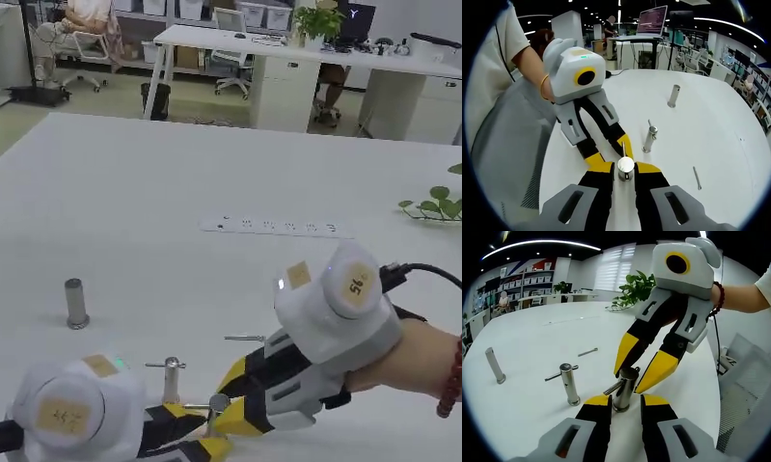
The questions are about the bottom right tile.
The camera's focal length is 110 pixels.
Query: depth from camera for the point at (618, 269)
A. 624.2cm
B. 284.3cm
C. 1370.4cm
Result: B.
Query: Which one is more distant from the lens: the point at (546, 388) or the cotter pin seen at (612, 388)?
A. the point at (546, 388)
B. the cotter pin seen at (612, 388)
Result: A.
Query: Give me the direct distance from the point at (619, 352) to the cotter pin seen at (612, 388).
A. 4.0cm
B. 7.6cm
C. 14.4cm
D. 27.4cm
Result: A.
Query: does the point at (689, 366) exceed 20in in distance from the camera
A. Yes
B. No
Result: B.
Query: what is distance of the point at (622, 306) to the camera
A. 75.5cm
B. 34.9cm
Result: A.
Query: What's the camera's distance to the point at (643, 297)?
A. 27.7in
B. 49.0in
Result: A.
